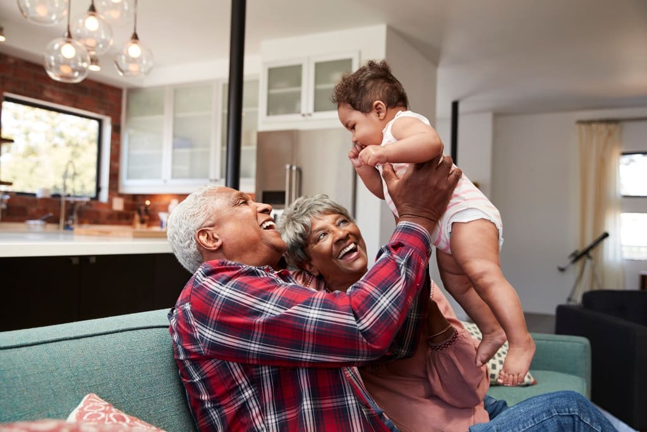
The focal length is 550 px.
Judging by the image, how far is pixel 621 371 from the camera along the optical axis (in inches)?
118

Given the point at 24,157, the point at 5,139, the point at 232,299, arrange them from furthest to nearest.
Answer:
1. the point at 24,157
2. the point at 5,139
3. the point at 232,299

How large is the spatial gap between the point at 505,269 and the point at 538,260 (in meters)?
0.51

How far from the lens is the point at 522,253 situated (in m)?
8.02

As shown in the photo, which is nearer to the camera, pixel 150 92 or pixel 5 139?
pixel 5 139

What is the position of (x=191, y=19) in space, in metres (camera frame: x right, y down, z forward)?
(-1.13, -1.68, 4.66)

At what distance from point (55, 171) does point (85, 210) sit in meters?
0.55

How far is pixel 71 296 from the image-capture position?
2324mm

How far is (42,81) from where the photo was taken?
571cm

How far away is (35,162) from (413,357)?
18.0 ft

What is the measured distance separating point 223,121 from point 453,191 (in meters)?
4.97

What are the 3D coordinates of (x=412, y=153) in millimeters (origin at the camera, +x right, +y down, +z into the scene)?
(197, -139, 1210)

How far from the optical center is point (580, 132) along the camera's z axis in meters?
7.60

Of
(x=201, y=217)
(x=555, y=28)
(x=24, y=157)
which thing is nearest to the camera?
(x=201, y=217)

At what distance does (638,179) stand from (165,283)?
6858 mm

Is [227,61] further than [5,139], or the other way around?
[227,61]

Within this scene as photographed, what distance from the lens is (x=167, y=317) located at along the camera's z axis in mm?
1329

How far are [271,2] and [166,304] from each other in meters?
2.64

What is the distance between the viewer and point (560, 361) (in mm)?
2826

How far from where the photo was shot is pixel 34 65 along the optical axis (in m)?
5.64

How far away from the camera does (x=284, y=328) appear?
3.37 feet

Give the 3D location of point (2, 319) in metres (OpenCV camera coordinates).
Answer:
(-1.21, 0.39, 2.05)

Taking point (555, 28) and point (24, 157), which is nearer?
point (555, 28)
